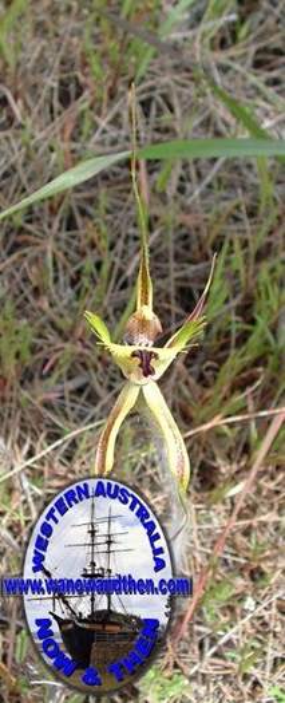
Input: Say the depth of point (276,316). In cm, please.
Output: ~47.6 centimeters
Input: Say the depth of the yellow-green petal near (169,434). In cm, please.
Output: ~35.0 centimeters
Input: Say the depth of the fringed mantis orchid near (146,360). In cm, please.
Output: ~34.6 centimeters
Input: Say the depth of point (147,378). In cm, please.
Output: ~34.9 centimeters
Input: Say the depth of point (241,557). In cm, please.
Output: ~45.3 centimeters
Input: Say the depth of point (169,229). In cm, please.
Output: ~49.1 centimeters
